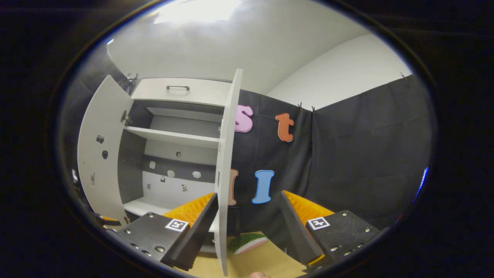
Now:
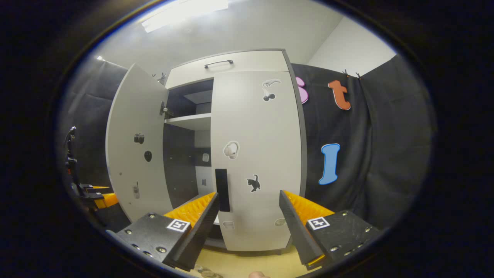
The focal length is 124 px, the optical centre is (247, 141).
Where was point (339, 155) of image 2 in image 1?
[273, 180]
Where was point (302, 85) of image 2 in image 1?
[250, 115]
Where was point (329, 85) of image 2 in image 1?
[276, 117]
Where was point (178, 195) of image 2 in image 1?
[126, 193]
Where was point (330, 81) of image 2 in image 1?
[280, 114]
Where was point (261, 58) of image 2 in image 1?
[214, 89]
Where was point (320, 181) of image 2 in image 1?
[253, 200]
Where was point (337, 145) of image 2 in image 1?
[271, 172]
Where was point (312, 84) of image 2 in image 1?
[260, 115]
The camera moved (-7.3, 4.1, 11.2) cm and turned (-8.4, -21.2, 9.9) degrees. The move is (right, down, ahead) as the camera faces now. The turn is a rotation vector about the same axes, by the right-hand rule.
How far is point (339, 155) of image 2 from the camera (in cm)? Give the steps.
Same point in image 1: (273, 180)
Lens distortion: too large to triangulate
Depth by eye ≈ 66.9 cm
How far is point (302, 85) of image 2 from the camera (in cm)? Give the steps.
Same point in image 1: (250, 115)
Lens distortion: too large to triangulate
Depth by eye ≈ 69.0 cm
